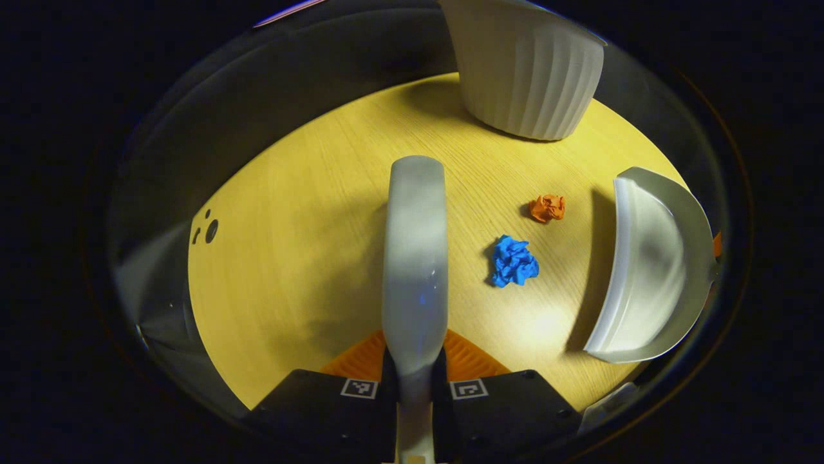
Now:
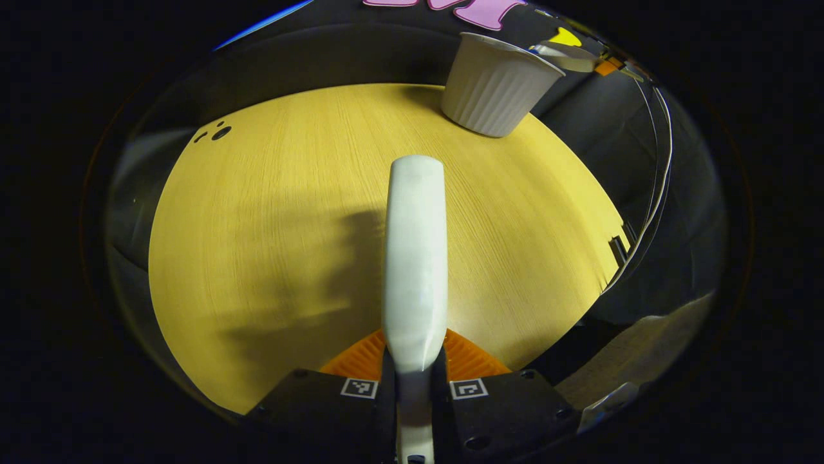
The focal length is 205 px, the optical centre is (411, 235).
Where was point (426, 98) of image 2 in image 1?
[441, 101]
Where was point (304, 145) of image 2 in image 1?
[305, 241]
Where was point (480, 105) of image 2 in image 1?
[518, 96]
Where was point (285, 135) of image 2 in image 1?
[278, 227]
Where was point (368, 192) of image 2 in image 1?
hidden
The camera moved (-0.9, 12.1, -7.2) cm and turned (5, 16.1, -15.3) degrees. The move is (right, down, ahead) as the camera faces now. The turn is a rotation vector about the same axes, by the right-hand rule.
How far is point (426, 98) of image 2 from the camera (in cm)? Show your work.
Same point in image 1: (441, 101)
Lens distortion: too large to triangulate
Depth by eye ≈ 33.3 cm
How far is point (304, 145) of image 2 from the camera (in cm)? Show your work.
Same point in image 1: (305, 241)
Lens distortion: too large to triangulate
Depth by eye ≈ 21.8 cm
